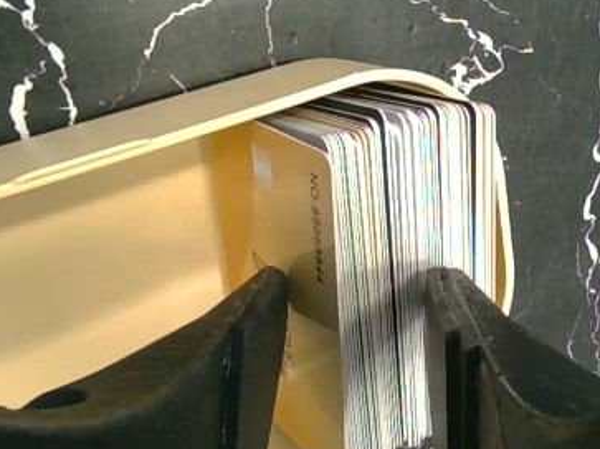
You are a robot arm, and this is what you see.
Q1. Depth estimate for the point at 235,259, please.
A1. 18.2 cm

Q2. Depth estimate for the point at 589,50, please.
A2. 21.9 cm

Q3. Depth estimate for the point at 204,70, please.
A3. 17.4 cm

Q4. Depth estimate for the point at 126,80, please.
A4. 16.7 cm

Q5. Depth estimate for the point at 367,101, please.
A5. 14.9 cm

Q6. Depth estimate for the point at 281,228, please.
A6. 15.4 cm

